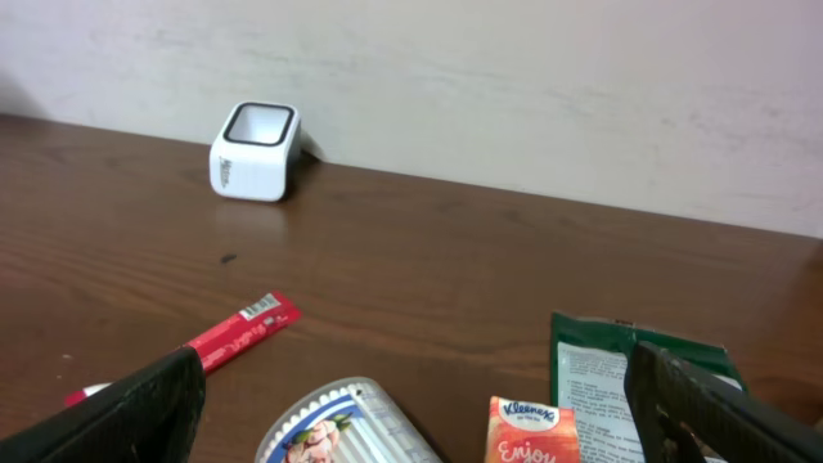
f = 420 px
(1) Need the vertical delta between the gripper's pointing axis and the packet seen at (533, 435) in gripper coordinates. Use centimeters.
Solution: 13.3cm down
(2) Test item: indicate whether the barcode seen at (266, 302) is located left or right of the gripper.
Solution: left
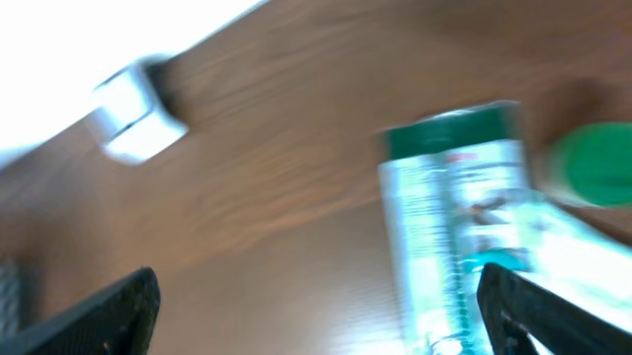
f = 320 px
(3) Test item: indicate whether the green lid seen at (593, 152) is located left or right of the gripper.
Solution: right
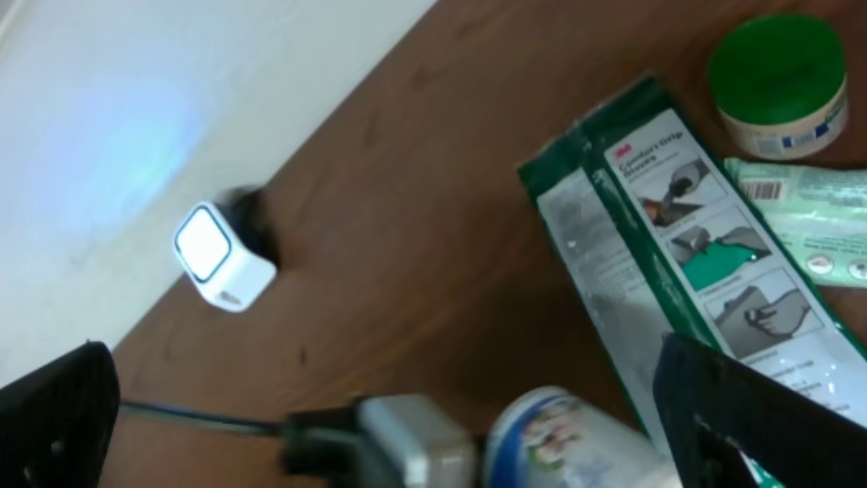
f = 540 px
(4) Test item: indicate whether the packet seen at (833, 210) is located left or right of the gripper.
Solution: right
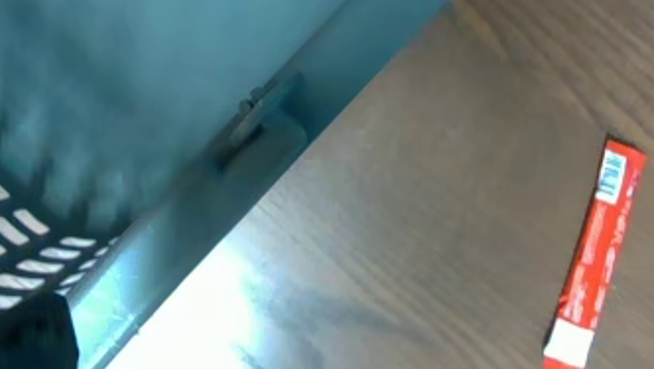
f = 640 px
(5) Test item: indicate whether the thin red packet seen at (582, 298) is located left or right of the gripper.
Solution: right
